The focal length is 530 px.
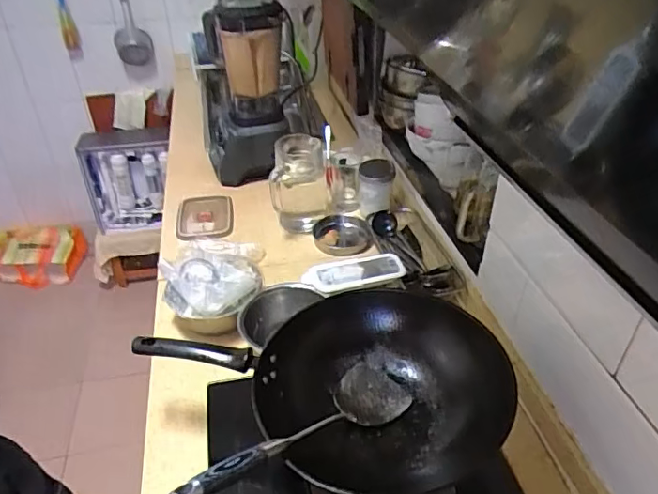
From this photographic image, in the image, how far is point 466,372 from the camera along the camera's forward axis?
0.692 m

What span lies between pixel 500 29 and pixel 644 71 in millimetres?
390

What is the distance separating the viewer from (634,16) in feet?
3.286

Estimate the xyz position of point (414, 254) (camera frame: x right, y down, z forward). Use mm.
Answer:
(178, 17, 1099)

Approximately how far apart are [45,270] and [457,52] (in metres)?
1.794

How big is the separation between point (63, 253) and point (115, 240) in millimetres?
230

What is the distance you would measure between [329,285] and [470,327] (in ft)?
1.030

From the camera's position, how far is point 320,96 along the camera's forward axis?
1.832 metres

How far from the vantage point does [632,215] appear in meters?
0.718

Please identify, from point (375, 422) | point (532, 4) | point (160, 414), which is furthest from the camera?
point (532, 4)

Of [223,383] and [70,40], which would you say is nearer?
[223,383]

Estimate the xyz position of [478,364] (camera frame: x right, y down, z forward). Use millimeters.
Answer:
(195, 154, 687)

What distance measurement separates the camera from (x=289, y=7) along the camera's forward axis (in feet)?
5.649

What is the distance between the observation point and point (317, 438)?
2.232 feet

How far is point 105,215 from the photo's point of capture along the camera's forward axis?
207.0cm

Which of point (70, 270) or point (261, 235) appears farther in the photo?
point (70, 270)

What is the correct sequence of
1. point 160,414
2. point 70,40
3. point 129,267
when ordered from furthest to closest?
point 129,267 > point 70,40 > point 160,414

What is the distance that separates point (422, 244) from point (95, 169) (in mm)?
1386

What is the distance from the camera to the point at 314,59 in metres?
1.709

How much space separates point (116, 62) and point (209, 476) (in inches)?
71.32

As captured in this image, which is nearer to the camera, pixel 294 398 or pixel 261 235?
pixel 294 398

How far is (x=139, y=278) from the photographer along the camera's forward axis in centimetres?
211.9

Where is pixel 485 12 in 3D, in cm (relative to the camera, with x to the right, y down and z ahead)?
(30.6, -45.7, 102.7)
